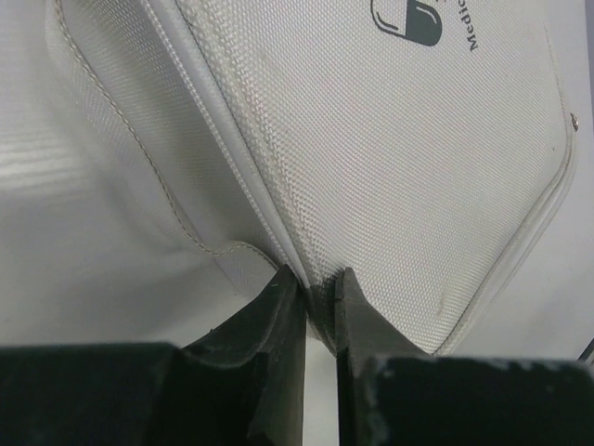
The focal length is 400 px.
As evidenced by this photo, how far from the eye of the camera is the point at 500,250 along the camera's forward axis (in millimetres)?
184

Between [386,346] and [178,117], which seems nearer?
[386,346]

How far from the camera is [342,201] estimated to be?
136 mm

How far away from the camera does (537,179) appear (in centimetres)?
20.4

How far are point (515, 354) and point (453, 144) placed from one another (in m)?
0.323

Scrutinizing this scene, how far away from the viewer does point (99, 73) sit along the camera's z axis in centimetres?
15.1

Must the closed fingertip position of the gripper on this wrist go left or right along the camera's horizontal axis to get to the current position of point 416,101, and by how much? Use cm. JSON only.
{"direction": "right", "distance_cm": 4.0}

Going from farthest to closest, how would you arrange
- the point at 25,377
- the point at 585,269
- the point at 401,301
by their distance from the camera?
the point at 585,269
the point at 401,301
the point at 25,377

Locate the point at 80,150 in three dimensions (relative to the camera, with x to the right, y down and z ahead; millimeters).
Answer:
(-88, -29, 170)

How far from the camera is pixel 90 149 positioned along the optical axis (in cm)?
17.2

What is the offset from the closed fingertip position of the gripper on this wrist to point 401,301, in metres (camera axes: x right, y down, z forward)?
(0.033, 0.013, 0.002)

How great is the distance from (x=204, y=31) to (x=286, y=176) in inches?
1.81

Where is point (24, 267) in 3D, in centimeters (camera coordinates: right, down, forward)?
(-10.4, 1.7, 16.0)

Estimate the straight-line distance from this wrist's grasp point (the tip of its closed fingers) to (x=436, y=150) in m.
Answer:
0.071

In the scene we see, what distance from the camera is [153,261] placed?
187mm

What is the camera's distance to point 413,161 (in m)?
0.156

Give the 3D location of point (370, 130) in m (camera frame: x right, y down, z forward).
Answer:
(0.027, -0.034, 0.145)

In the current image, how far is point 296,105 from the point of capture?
0.129m

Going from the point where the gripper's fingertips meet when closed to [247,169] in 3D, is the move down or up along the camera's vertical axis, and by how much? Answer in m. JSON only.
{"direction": "up", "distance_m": 0.034}

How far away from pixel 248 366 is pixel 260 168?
0.075 m

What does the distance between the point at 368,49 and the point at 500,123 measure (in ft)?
0.287

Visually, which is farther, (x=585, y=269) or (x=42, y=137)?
(x=585, y=269)

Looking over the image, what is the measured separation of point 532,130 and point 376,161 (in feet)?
0.382

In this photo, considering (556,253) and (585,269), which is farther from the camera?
(585,269)

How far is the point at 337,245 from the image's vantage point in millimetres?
134

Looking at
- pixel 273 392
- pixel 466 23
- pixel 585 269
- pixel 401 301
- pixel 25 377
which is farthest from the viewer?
pixel 585 269
